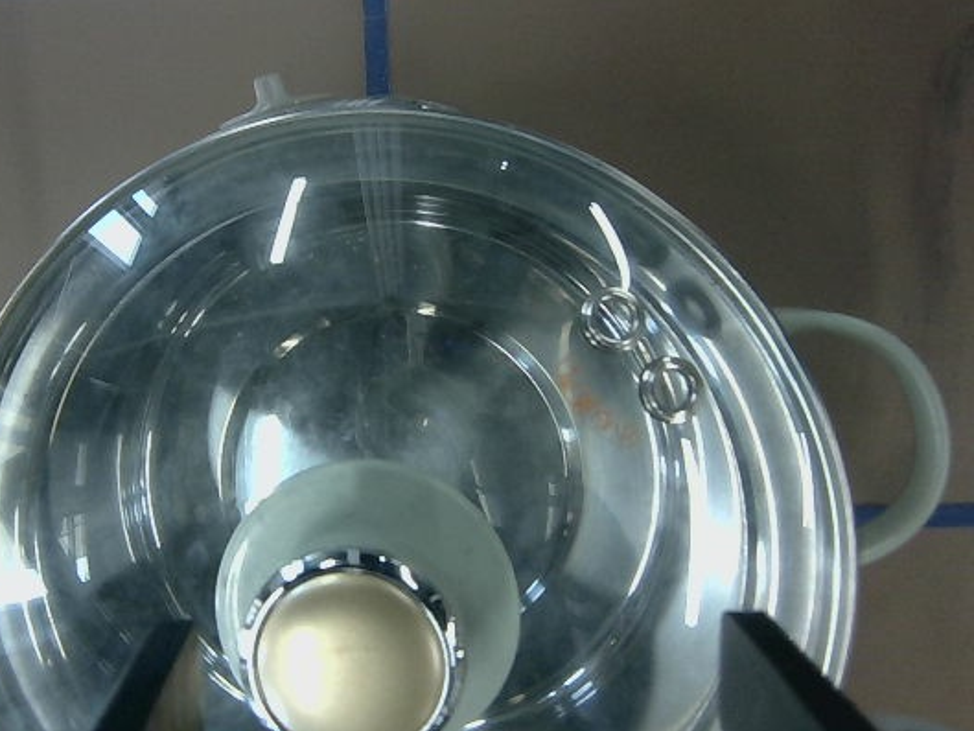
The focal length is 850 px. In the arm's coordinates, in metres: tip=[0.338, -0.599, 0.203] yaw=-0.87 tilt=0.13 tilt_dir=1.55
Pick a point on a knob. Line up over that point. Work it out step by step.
Knob: pixel (350, 661)
Going straight down, the gripper lands at: (455, 612)
Offset right in the image ~ -0.020 m
Offset up in the image ~ -0.008 m
Image right, in the arm's axes = (cos(yaw), sin(yaw)) = (cos(-0.87), sin(-0.87)) = (0.645, -0.764)
Image up, in the arm's axes = (-sin(yaw), cos(yaw)) = (0.764, 0.645)
Move = offset right * image right + offset up * image up = -0.020 * (0.645, -0.764) + (-0.008) * (0.764, 0.645) = (-0.019, 0.010) m
New position = tip + move = (0.338, -0.599) + (-0.019, 0.010) = (0.319, -0.589) m
Length of the move = sqrt((-0.019)**2 + 0.010**2) = 0.021 m
Lined up before moving (within 0.02 m)? 0.021 >= 0.02, so no
